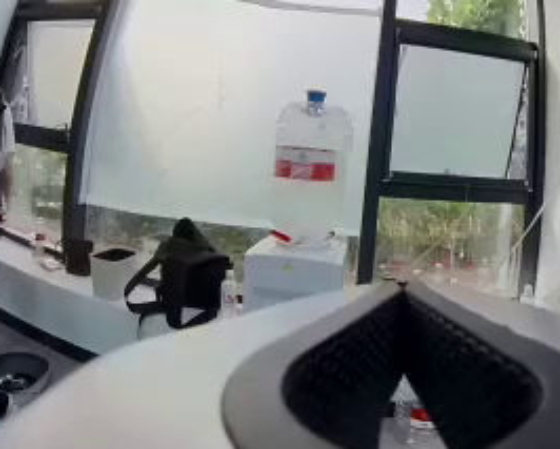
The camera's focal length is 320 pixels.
What is the depth value of the surface at 443,24, in m? Round it. Digits only. 1.4
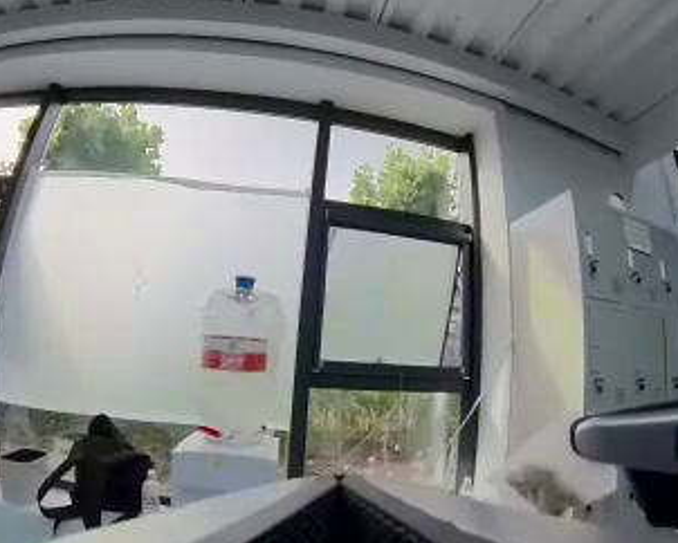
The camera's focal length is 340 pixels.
What is the depth value of the surface at 405,37, in m? Round it. Digits only. 1.8
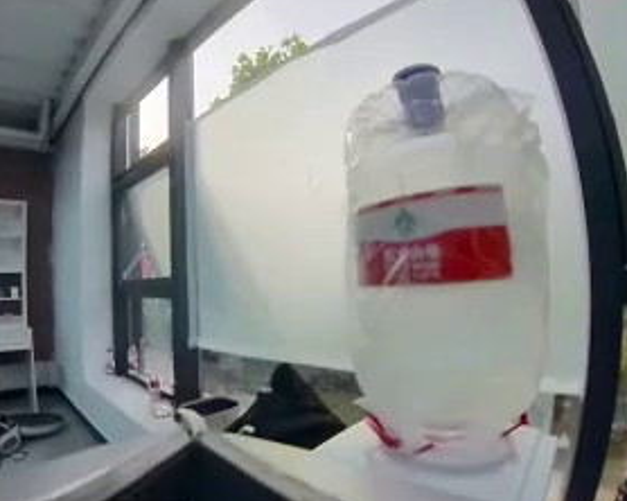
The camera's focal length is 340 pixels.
What is the depth value of the surface at 102,132, in m? Round it. Digits only. 2.3
